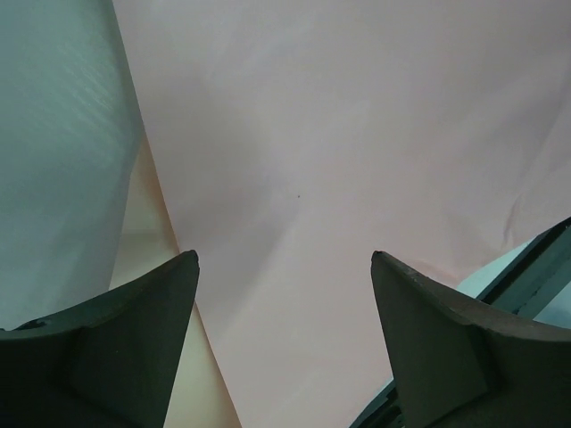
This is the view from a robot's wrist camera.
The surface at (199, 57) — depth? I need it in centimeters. 14.2 cm.
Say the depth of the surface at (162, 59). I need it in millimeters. 136 mm.
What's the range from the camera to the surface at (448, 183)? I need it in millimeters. 261 mm.
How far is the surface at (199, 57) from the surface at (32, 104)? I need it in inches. 2.5 in.
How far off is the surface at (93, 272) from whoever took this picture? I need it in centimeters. 16.2 cm.
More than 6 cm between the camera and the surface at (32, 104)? Yes.
